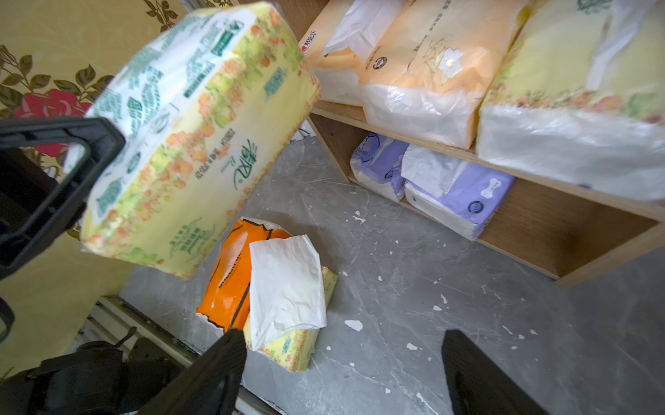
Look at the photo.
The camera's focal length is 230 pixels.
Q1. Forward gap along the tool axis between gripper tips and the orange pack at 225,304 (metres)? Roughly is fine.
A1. 0.17 metres.

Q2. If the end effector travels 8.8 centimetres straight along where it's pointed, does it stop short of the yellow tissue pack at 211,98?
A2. No.

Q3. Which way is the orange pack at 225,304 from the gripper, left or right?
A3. Left.

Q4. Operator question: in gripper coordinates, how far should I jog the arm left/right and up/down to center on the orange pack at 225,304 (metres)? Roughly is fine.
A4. Left 0.16 metres, down 0.16 metres.

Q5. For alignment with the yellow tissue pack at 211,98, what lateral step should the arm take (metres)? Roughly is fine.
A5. Left 0.06 metres.

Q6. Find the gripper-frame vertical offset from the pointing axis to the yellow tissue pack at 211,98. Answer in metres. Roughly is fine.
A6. Up 0.08 metres.

